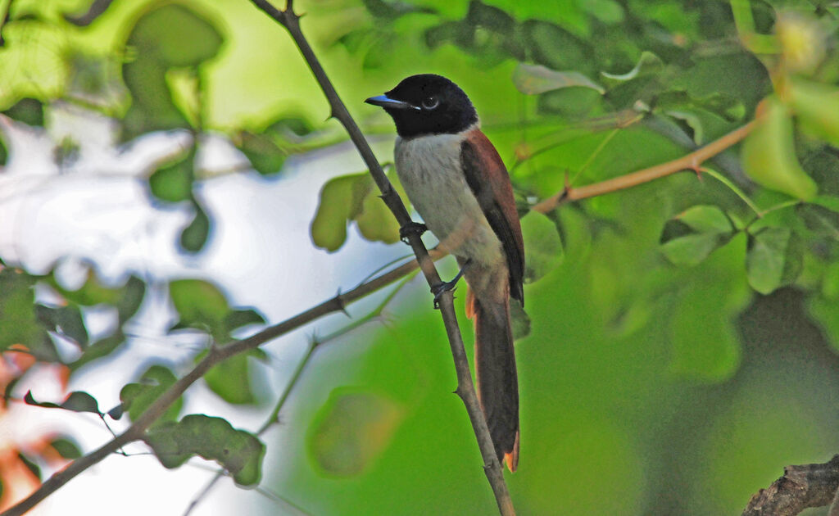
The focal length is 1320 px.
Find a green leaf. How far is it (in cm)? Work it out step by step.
Pixel: (209, 445)
Opposite edges: (148, 432), (262, 459)
Size in the image = sqrt((262 - 148)^2 + (459 - 432)^2) = 117 px
Real size ≈ 4.4 cm
Distance from the camera = focal length * real size / size in the image = 1320 * 4.4 / 117 = 49.6 cm
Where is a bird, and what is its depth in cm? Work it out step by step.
Pixel: (464, 228)
Opposite edges: (424, 74), (515, 470)
Size in the image = sqrt((515 - 424)^2 + (470 - 74)^2) = 406 px
Real size ≈ 18.6 cm
Distance from the camera = focal length * real size / size in the image = 1320 * 18.6 / 406 = 60.5 cm
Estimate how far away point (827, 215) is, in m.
0.563
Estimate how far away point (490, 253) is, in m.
0.604
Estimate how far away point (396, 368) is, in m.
0.658
